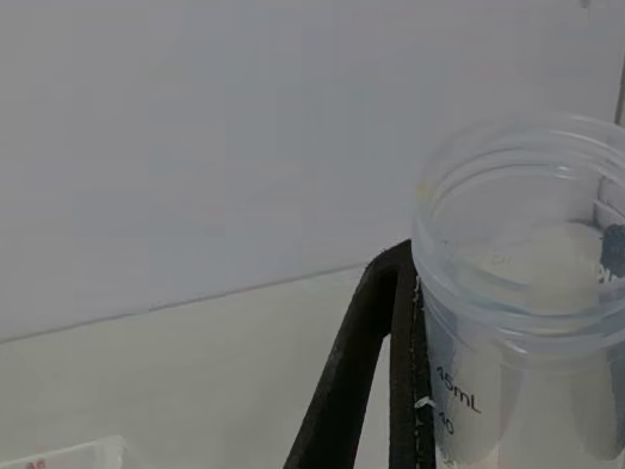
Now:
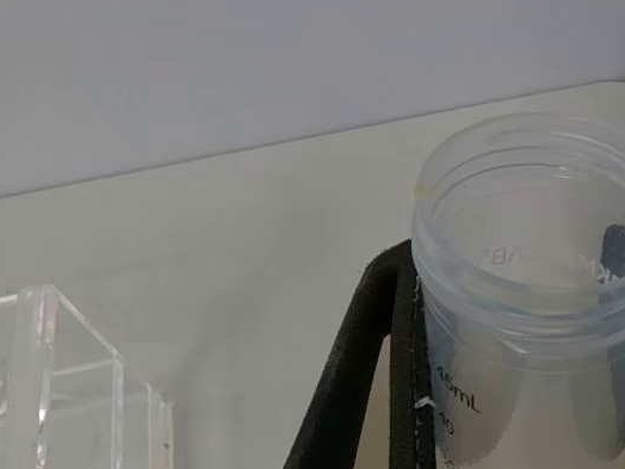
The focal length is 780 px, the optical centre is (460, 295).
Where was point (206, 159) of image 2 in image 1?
[224, 303]
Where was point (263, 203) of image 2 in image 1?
[271, 340]
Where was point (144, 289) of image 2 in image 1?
[178, 417]
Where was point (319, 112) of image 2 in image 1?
[315, 264]
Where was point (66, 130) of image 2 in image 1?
[112, 290]
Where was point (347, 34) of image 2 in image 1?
[337, 209]
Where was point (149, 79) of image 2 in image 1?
[180, 251]
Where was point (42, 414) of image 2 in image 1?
out of view
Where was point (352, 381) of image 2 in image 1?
on the gripper
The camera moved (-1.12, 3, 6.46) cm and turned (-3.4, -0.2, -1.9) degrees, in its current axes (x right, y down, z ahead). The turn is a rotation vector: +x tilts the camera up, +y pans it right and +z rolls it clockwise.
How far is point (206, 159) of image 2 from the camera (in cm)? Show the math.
Same point in image 1: (224, 303)
Lens distortion: small
With the camera's turn undone = (224, 303) rotated by (3.4, 0.2, 1.9) degrees = (227, 249)
Shift in y = 249 − 159 = 90 px
Pixels from centre = 249 − 295 = -46 px
Depth = (focal length × move down − pixels from centre × move ahead) ÷ shift = (780 × 3 − (-46) × 6.46) ÷ 90 = (2340 − (-297.16)) ÷ 90 = 2637.16 ÷ 90 = 29.3 cm
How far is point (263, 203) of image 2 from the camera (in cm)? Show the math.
Same point in image 1: (271, 340)
Lens distortion: small
With the camera's turn undone = (271, 340) rotated by (3.4, 0.2, 1.9) degrees = (274, 287)
Shift in y = 287 − 203 = 84 px
Pixels from centre = 287 − 295 = -8 px
Depth = (focal length × move down − pixels from centre × move ahead) ÷ shift = (780 × 3 − (-8) × 6.46) ÷ 84 = (2340 − (-51.68)) ÷ 84 = 2391.68 ÷ 84 = 28.5 cm
